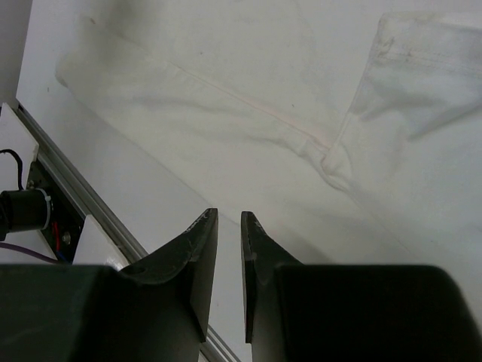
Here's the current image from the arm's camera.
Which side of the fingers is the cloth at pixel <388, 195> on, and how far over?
right 3.9 inches

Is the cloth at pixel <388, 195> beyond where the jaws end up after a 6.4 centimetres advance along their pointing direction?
no

